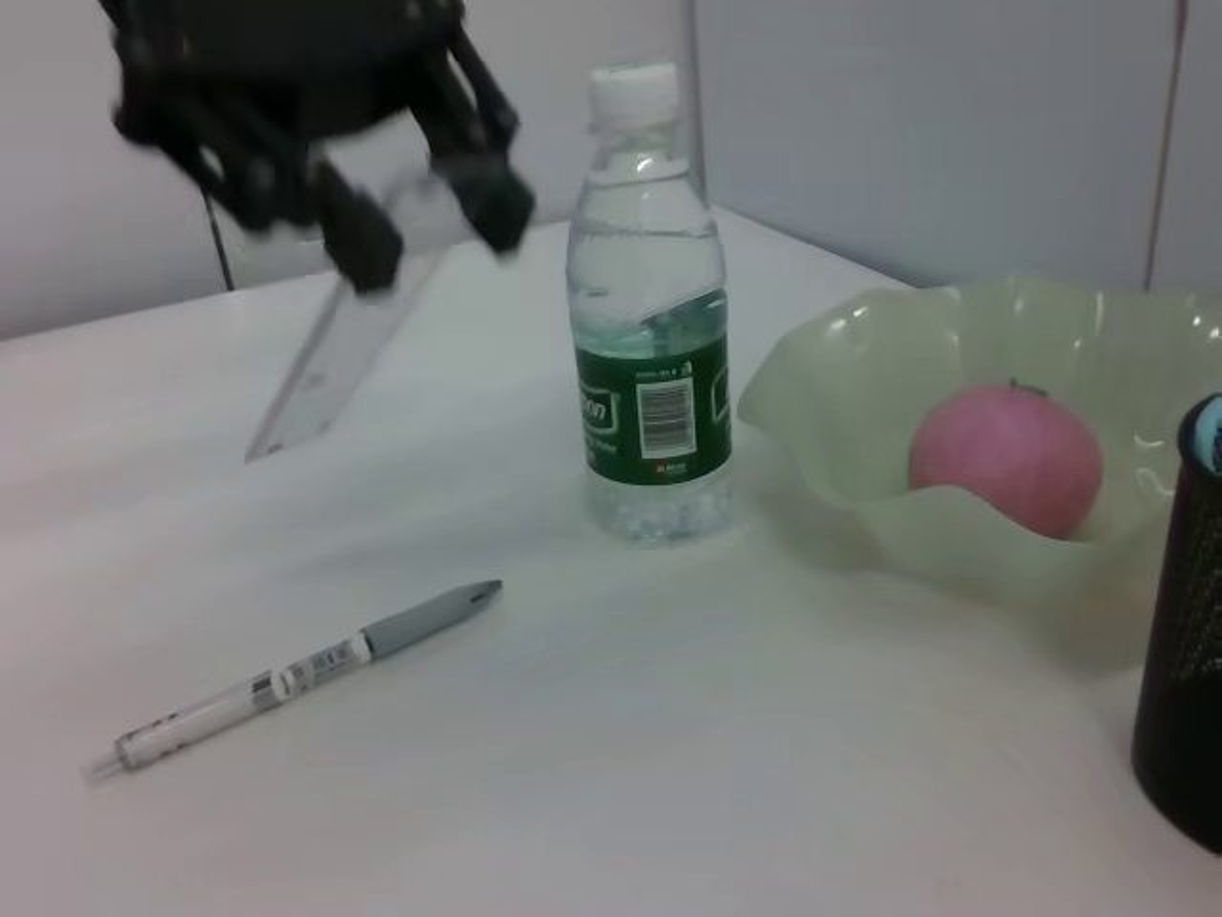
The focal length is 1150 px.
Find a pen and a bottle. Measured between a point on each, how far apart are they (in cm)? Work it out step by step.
Pen: at (180, 730), depth ≈ 37.0 cm
Bottle: at (646, 258), depth ≈ 40.7 cm
Offset in the image plane ≈ 21.6 cm
Depth offset = 40.7 - 37.0 = 3.7 cm
Straight-line distance = √(offset in the image plane² + depth offset²) = √(21.6² + 3.7²) = 21.9 cm
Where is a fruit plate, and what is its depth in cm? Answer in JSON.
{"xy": [846, 386], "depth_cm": 49.2}
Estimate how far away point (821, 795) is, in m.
0.332
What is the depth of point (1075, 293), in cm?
51.3
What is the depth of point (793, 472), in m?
0.500
